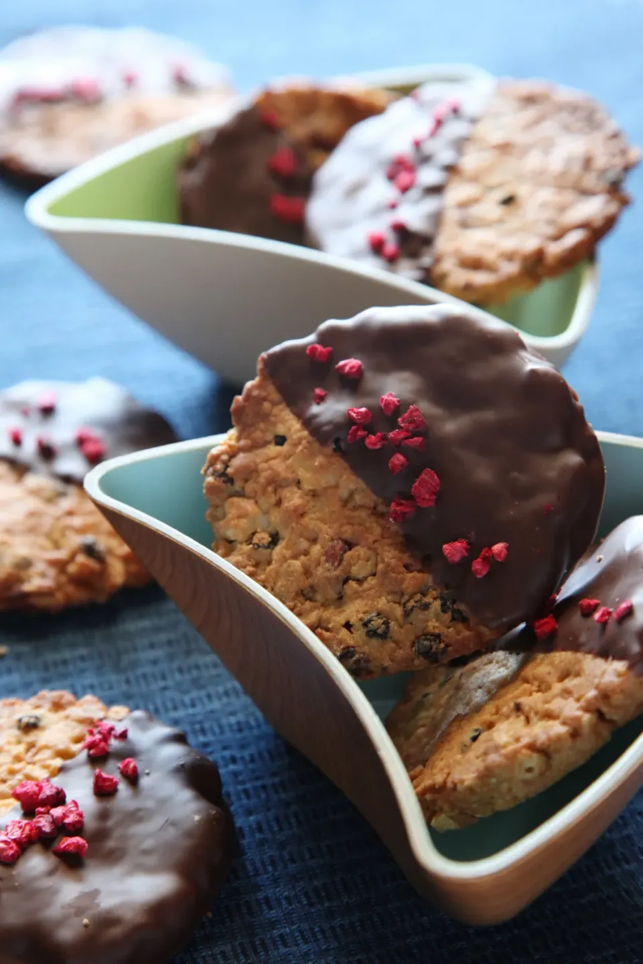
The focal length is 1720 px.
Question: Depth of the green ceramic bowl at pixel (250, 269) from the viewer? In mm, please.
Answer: around 399 mm

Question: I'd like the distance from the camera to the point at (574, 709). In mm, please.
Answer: around 304 mm

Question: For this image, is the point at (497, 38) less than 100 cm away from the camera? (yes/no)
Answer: yes

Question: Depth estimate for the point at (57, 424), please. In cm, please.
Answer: around 41.4 cm

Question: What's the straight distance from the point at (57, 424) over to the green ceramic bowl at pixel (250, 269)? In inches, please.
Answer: around 2.4 in

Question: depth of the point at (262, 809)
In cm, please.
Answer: around 35.5 cm

